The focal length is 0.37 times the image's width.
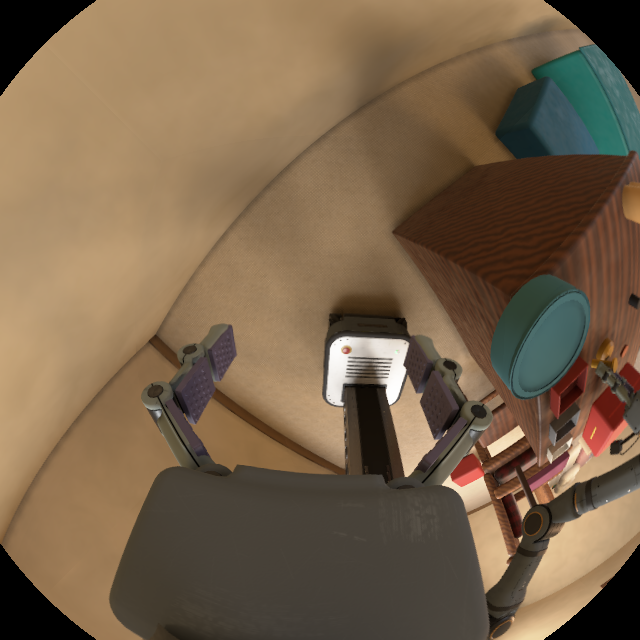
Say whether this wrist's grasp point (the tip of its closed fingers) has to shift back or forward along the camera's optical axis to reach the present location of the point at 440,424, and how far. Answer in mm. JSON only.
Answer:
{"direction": "back", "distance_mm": 53}

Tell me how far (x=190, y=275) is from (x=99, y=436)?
0.995 metres

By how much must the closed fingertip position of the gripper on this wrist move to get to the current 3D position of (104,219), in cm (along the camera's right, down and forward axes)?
(-37.4, -18.9, 11.9)

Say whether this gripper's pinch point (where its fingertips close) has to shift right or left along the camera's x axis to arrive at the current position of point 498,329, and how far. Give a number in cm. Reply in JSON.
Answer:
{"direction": "right", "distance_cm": 23.6}

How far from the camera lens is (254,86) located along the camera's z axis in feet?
0.887

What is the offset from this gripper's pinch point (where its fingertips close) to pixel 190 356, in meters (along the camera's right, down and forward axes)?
(-0.063, 0.003, -0.037)

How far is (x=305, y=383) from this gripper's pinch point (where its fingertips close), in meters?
1.359

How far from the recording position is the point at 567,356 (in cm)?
21.4

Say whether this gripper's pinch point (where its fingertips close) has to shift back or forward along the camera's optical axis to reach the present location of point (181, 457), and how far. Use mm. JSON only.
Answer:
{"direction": "back", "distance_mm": 78}

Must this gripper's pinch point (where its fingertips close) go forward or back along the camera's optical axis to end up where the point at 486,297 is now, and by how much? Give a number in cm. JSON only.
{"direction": "forward", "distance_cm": 25.8}

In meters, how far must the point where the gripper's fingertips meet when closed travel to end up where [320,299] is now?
1.047

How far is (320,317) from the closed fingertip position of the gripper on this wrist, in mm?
1087

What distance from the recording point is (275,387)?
1470 millimetres

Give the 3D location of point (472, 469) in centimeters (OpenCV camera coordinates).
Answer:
(156.6, 153.5, 171.2)

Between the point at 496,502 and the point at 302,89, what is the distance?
82.53 inches

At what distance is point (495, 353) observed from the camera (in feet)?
0.843

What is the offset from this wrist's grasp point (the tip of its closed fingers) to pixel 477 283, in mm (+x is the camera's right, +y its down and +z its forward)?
(320, -89, 261)

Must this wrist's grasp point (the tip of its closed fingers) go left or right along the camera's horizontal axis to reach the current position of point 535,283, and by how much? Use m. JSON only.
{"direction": "right", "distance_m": 0.278}

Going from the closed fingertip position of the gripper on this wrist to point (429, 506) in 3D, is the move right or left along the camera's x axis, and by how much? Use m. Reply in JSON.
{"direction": "right", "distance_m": 0.023}

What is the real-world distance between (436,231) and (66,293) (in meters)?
0.961
